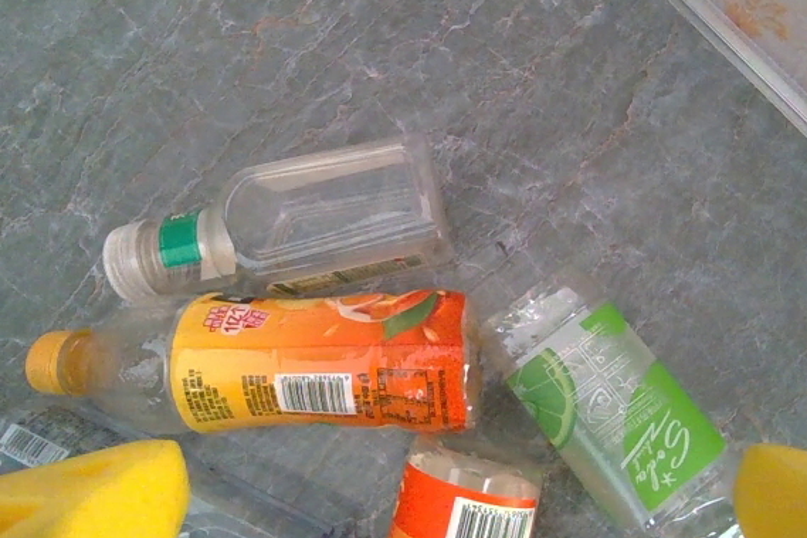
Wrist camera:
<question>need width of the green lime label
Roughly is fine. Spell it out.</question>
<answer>Seven centimetres.</answer>
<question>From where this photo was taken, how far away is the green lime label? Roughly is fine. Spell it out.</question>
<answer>Twenty-one centimetres.</answer>
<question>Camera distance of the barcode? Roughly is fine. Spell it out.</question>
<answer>Twenty centimetres.</answer>
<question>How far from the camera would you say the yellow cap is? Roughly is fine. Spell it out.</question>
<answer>Twenty-five centimetres.</answer>
